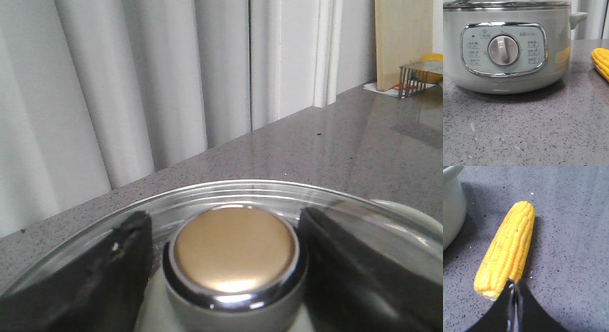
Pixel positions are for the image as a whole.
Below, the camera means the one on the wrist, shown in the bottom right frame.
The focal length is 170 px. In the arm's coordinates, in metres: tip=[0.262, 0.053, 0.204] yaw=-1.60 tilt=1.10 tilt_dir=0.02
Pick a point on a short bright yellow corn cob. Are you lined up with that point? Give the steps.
Short bright yellow corn cob: at (508, 249)
Going straight down, the gripper lands at: (525, 330)
Offset right in the picture ≈ -0.011 m
Offset up in the picture ≈ 0.075 m
Picture right, in the arm's axes = (cos(yaw), sin(yaw)) = (cos(-1.60), sin(-1.60)) = (-0.029, -1.000)
Picture up, in the arm's axes = (-sin(yaw), cos(yaw)) = (1.000, -0.029)
Move = offset right × picture right + offset up × picture up = -0.011 × (-0.029, -1.000) + 0.075 × (1.000, -0.029) = (0.075, 0.009) m
New position = tip + move = (0.262, 0.053) + (0.075, 0.009) = (0.337, 0.062) m
Length of the move = √(0.075² + 0.009²) = 0.076 m
Lined up (within 0.02 m)? 0.076 ≥ 0.02, so no
